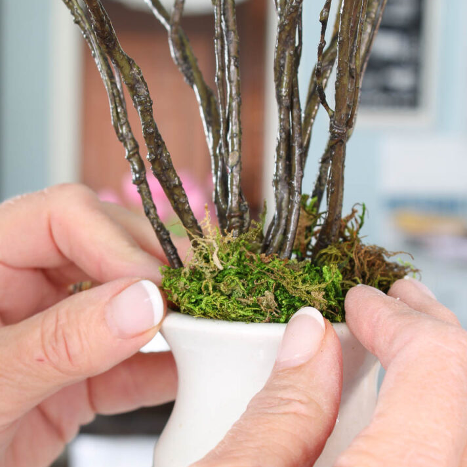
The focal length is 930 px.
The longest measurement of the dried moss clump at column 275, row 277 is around 8 centimetres.
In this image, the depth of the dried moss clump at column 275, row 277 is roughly 29 centimetres.
